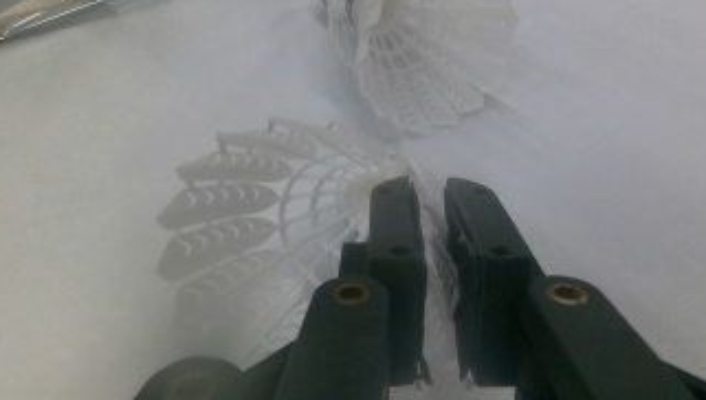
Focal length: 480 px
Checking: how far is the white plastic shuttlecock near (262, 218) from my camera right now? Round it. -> 17 cm.
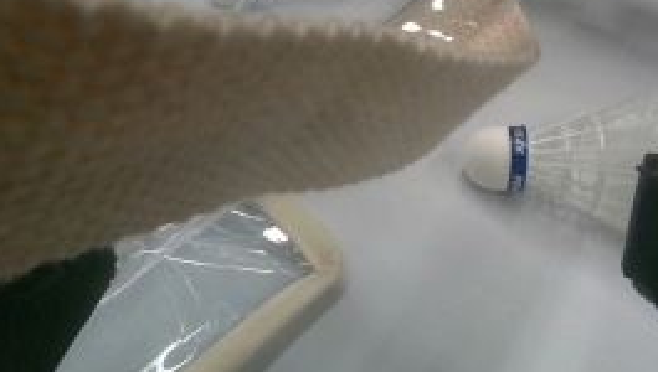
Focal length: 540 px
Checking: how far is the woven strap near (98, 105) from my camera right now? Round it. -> 3 cm.
